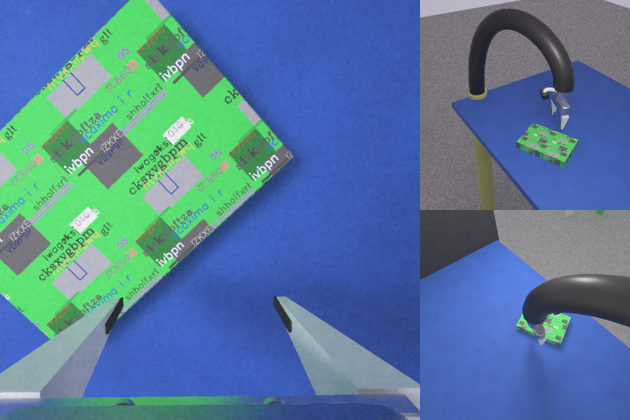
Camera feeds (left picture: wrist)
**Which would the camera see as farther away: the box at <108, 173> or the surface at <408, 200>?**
The surface at <408, 200> lies farther out.

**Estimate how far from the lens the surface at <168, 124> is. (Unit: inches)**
Somewhere near 6.0 inches.

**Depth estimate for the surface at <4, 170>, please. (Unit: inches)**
About 5.8 inches.

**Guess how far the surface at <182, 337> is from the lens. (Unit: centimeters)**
Close to 19.7 centimeters.

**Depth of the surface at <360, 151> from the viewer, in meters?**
Close to 0.192 meters.

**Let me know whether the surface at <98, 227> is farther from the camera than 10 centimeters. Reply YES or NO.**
YES

